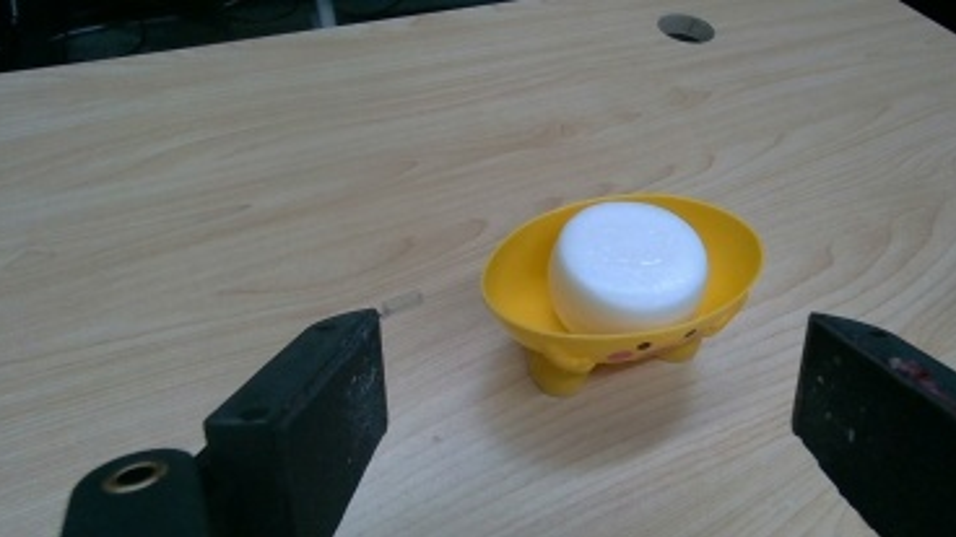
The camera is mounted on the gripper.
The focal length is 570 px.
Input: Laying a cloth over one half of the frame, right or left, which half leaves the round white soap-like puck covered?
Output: right
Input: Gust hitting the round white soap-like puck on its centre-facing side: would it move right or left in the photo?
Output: right
